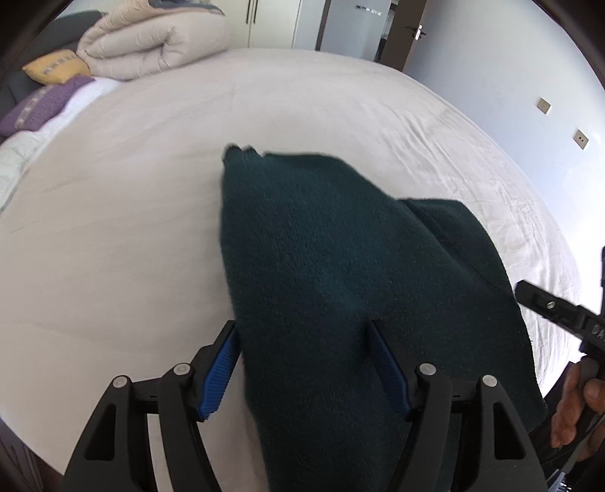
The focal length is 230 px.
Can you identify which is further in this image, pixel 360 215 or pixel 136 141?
pixel 136 141

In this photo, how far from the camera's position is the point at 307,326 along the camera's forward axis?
0.103m

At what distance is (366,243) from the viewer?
13.4cm

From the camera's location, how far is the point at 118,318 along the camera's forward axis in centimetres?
11.7

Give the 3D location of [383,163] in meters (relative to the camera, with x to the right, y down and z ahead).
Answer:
(0.097, -0.117, 0.251)

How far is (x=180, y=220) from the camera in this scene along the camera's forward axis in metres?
0.164

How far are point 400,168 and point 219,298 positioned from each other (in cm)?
24.7

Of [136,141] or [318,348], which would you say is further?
[136,141]

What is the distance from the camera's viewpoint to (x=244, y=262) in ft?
0.391

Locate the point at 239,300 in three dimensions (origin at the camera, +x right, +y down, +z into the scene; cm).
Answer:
(-3.2, 2.0, 11.2)

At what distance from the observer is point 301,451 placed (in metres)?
0.077

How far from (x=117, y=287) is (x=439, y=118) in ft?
2.066

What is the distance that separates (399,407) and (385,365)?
23 millimetres

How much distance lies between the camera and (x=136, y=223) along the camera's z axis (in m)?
0.158

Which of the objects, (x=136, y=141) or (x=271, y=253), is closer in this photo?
(x=271, y=253)

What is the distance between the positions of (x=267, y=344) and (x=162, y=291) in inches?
3.43

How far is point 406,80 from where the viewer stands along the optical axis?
2.176 ft
